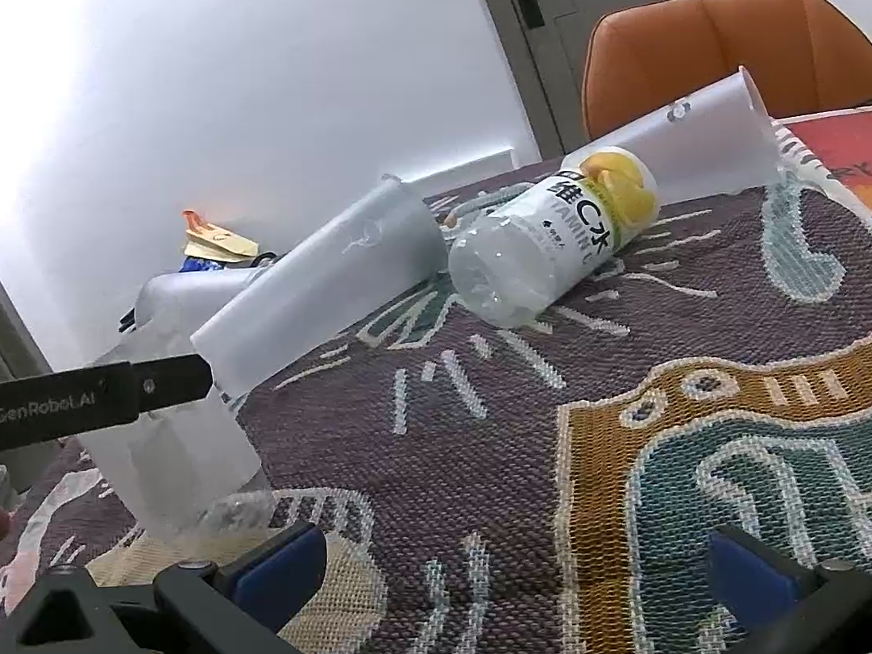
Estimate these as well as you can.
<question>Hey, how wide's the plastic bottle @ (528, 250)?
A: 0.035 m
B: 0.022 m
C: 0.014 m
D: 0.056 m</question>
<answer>D</answer>
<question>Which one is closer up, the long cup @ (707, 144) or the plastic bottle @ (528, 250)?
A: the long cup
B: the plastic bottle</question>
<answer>B</answer>
